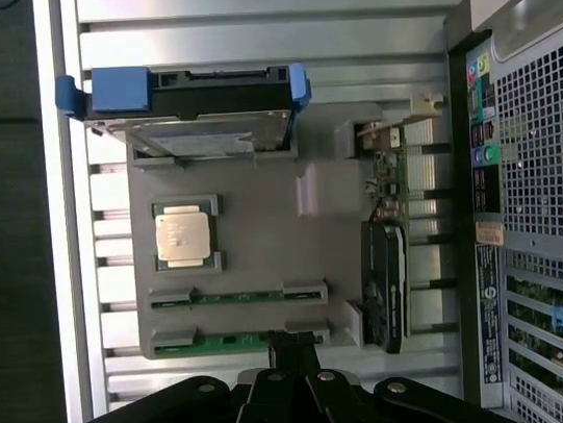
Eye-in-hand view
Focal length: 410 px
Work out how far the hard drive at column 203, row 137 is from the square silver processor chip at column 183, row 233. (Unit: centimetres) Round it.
About 11cm.
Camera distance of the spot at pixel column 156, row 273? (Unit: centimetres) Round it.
About 33cm.
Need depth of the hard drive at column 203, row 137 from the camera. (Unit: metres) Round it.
About 0.24m.
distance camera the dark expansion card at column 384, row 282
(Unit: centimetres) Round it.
About 28cm.
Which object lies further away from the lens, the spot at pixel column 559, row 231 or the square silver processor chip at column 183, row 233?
The square silver processor chip at column 183, row 233.
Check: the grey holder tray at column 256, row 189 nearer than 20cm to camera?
No.
